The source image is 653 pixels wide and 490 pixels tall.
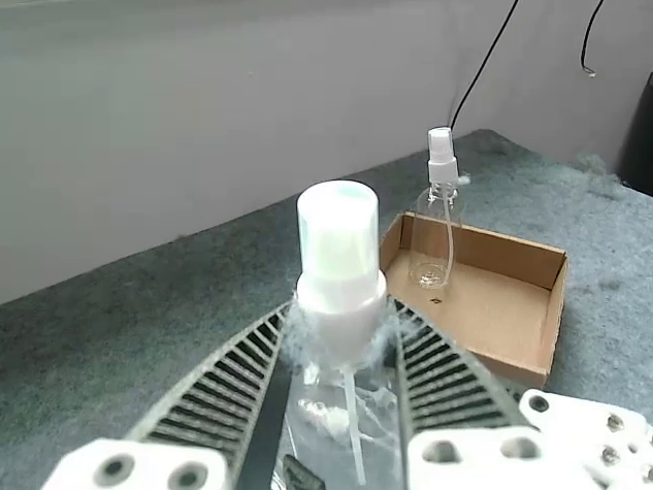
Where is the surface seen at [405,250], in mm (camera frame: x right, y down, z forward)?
(84, 5, 491)

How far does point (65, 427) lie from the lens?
0.333 m

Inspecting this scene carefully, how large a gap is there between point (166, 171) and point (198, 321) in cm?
15.9

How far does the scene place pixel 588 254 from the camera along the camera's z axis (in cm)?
49.0

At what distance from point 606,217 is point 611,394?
10.78 inches

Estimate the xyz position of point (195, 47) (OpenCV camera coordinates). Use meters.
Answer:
(-0.121, -0.182, 0.432)

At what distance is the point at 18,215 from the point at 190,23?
0.226 m

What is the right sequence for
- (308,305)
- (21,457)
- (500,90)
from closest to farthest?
(308,305) → (21,457) → (500,90)

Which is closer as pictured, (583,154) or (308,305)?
(308,305)

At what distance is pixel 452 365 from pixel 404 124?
1.926 ft

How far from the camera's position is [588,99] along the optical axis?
88.7 cm

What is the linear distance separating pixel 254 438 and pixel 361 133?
1.822 feet

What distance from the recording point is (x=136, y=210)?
1.543 feet

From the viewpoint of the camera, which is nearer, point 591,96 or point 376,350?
point 376,350

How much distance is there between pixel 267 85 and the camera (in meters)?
0.496

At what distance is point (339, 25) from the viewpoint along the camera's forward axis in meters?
0.511

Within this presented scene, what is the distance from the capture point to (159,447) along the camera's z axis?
0.080 meters

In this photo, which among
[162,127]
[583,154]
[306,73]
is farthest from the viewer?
[583,154]

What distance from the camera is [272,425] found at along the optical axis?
102 millimetres

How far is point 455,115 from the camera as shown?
0.700 m

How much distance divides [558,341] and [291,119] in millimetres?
355

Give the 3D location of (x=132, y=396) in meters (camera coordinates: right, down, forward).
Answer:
(-0.147, 0.115, 0.355)

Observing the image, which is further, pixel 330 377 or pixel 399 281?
pixel 399 281
